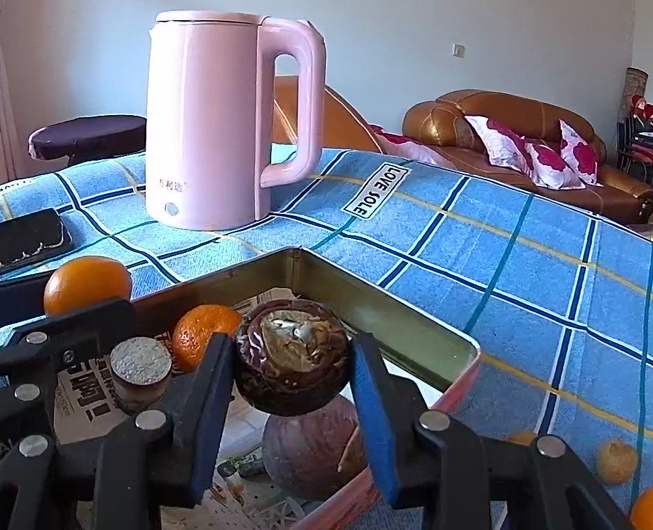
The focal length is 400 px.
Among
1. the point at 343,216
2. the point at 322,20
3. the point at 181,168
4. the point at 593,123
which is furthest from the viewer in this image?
the point at 593,123

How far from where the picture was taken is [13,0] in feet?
4.28

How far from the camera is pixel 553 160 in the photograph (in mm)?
2200

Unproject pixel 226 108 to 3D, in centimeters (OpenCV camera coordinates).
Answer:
(-9.1, -14.3, 33.8)

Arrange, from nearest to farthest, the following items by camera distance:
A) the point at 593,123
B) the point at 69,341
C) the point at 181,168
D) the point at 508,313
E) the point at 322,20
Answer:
the point at 69,341, the point at 508,313, the point at 181,168, the point at 322,20, the point at 593,123

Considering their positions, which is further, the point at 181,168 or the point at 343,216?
the point at 343,216

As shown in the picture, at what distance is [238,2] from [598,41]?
3.28 m

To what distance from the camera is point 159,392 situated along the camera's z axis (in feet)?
0.58

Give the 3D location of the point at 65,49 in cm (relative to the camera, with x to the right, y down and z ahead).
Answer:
(-140.3, -116.9, 159.3)

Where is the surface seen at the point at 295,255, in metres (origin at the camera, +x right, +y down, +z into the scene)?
(-0.021, -0.006, 0.274)

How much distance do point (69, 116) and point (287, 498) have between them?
2.35 m

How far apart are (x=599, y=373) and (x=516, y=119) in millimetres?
2697

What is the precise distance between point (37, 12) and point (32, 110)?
0.58 meters

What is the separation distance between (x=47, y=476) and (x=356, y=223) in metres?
0.36

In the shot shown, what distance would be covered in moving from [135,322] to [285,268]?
0.474ft

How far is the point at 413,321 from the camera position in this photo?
8.78 inches

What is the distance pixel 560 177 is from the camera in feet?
7.00

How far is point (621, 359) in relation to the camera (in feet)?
0.80

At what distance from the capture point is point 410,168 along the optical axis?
447 mm

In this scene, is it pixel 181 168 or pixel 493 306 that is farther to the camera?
pixel 181 168

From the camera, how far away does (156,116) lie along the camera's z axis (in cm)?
34.7

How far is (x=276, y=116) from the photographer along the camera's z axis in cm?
115.2

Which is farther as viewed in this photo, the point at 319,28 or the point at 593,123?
the point at 593,123
